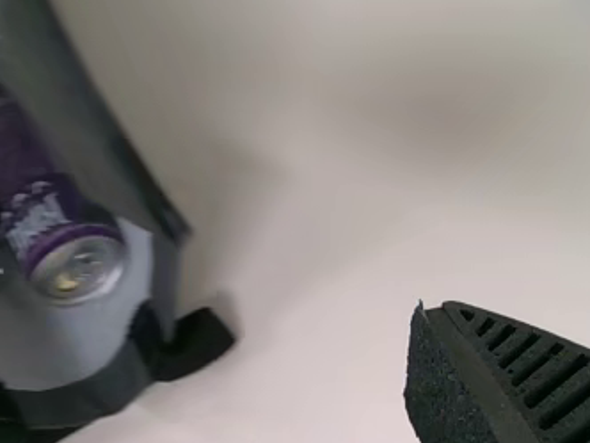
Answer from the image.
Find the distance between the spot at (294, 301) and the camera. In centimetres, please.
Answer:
39
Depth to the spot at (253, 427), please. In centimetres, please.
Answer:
37
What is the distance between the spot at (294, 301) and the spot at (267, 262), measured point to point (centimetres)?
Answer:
3
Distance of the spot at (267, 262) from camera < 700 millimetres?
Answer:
yes
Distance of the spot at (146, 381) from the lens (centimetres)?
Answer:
39
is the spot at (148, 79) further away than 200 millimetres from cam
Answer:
yes
